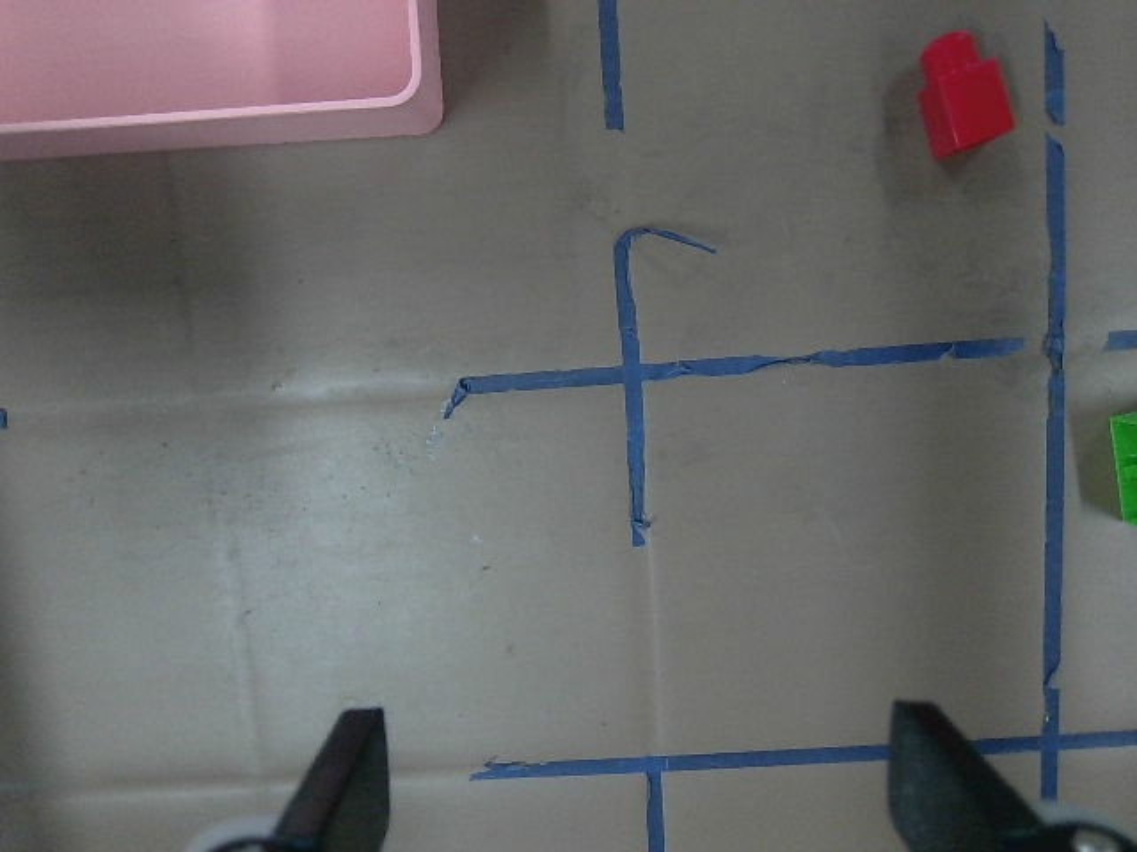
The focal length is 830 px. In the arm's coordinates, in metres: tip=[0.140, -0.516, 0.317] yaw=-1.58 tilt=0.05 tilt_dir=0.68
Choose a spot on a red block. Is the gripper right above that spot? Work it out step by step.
Red block: at (965, 105)
Going straight down, the gripper lands at: (613, 485)
Offset right in the image ≈ 0.181 m
Offset up in the image ≈ 0.197 m
Image right, in the arm's axes = (cos(yaw), sin(yaw)) = (cos(-1.58), sin(-1.58)) = (-0.009, -1.000)
Image up, in the arm's axes = (-sin(yaw), cos(yaw)) = (1.000, -0.009)
Move = offset right · image right + offset up · image up = 0.181 · (-0.009, -1.000) + 0.197 · (1.000, -0.009) = (0.195, -0.183) m
New position = tip + move = (0.140, -0.516) + (0.195, -0.183) = (0.335, -0.699) m
Distance to move = √(0.195² + (-0.183)²) = 0.267 m
Lined up (within 0.02 m)? 0.267 ≥ 0.02, so no
